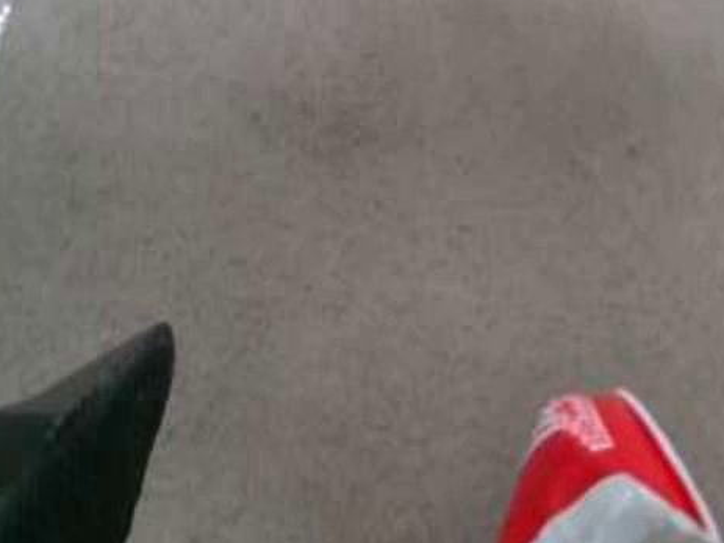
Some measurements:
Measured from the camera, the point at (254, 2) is 38.5 centimetres away.
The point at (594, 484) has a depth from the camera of 21.2 centimetres.
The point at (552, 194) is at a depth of 33.9 centimetres.
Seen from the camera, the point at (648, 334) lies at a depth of 30.8 centimetres.
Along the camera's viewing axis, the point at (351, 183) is 33.6 centimetres out.
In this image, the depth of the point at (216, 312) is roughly 30.4 centimetres.
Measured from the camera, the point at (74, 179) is 33.1 centimetres away.
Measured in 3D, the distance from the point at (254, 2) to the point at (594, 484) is 25.5 centimetres.
